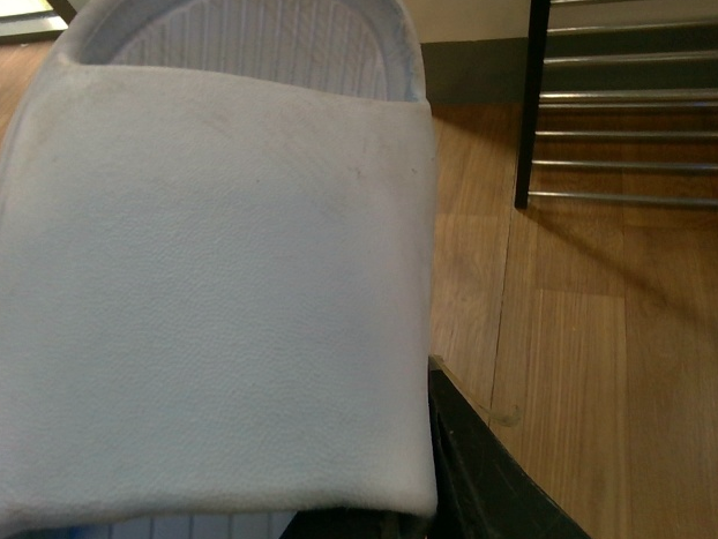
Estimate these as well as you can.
The spot at pixel (143,277) from the spot at pixel (414,461), distance in cm? Roughly is fine. 5 centimeters
Is the spot at pixel (626,150) less than 27 centimeters out from the lens? no
From where the camera is, is the spot at pixel (143,277) the more distant one compared to the spot at pixel (92,10)? no
Where along the depth axis is the spot at pixel (414,461), counting from the camera in cm? Roughly is fine. 6 centimeters
Estimate depth: the spot at pixel (431,499). Answer in cm. Roughly is fine. 6 centimeters
distance camera the spot at pixel (481,495)
Answer in cm. Roughly is fine. 6 centimeters
Distance, the spot at pixel (481,495) to the spot at pixel (626,150) in cm? Roughly is fine. 72 centimeters
Give the depth of the spot at pixel (372,231) relative to the camera. Answer in cm. Roughly is fine. 7 centimeters
